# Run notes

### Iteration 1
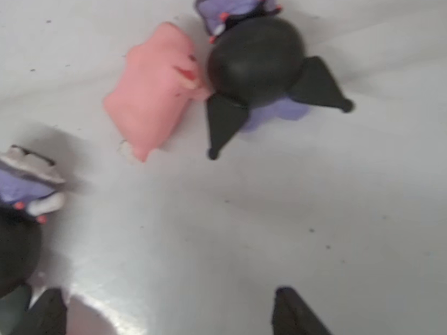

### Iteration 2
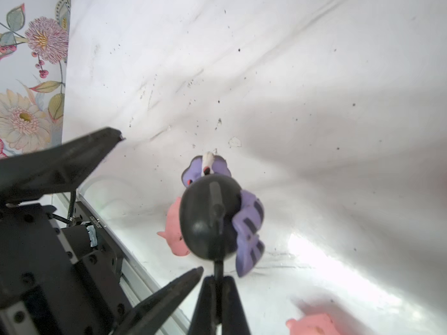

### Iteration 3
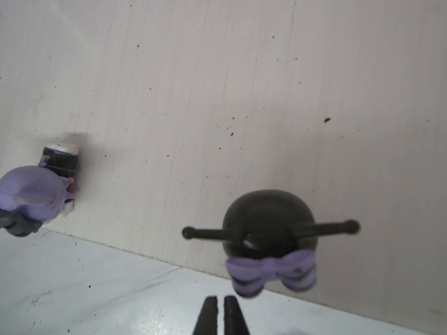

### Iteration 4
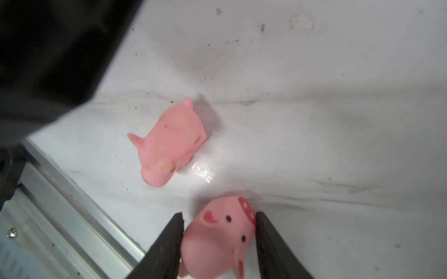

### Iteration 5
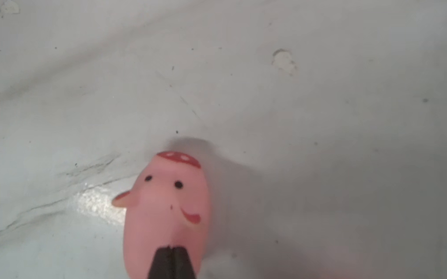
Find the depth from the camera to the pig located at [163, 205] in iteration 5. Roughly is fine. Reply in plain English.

The pig located at [163, 205] in iteration 5 appears at a camera distance of 0.10 m.

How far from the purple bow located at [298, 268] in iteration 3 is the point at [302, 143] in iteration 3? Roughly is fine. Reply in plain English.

The point at [302, 143] in iteration 3 and the purple bow located at [298, 268] in iteration 3 are 0.08 m apart.

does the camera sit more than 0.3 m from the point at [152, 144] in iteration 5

Nope.

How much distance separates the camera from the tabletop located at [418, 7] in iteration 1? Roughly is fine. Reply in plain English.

The range from the camera to the tabletop located at [418, 7] in iteration 1 is 0.15 m.

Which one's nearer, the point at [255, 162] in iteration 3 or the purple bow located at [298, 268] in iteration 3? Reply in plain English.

Between the point at [255, 162] in iteration 3 and the purple bow located at [298, 268] in iteration 3, the one that comes first in depth is the purple bow located at [298, 268] in iteration 3.

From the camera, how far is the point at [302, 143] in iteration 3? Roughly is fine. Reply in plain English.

The point at [302, 143] in iteration 3 has a depth from the camera of 0.14 m.

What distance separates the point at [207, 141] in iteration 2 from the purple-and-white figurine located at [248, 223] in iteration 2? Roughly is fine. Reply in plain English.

The purple-and-white figurine located at [248, 223] in iteration 2 lies at a distance from the point at [207, 141] in iteration 2 of about 0.13 m.

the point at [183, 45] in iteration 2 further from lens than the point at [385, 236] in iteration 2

Yep.

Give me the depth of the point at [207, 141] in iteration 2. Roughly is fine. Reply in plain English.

The camera's distance to the point at [207, 141] in iteration 2 comes out to 0.21 m.

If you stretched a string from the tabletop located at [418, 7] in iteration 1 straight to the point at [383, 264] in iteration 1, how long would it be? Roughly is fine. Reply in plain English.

A straight line from the tabletop located at [418, 7] in iteration 1 to the point at [383, 264] in iteration 1 would be 0.09 m long.

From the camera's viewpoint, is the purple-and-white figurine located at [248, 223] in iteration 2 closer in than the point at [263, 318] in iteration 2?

Yep.

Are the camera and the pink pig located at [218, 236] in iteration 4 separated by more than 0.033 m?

Yep.

